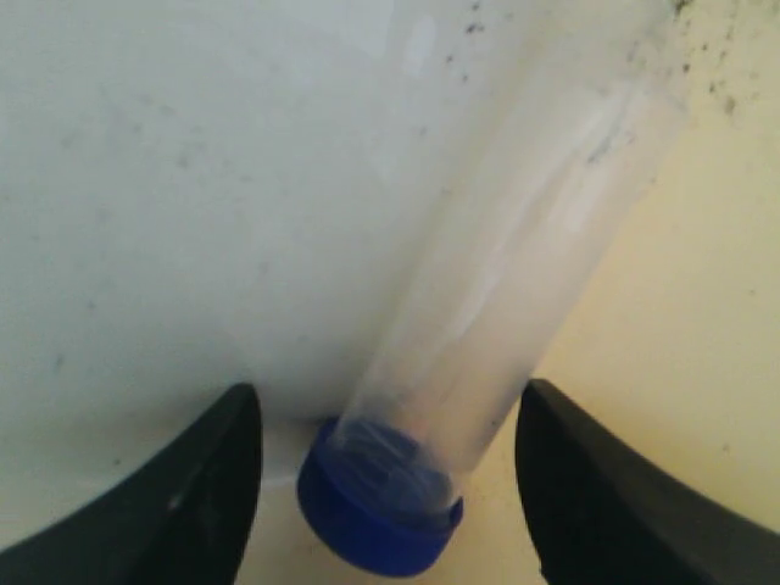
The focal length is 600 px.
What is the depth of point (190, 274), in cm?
10.0
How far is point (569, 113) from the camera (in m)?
0.11
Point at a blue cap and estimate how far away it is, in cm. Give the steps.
Location: (372, 518)
Opposite edges: (307, 457), (447, 541)
Span in pixels = sqrt((447 - 307)**2 + (541 - 457)**2) = 163 px
Physical span ~ 3.1 cm
Depth = focal length * physical span / span in pixels = 600 * 3.1 / 163 = 11.4 cm
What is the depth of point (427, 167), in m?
0.11
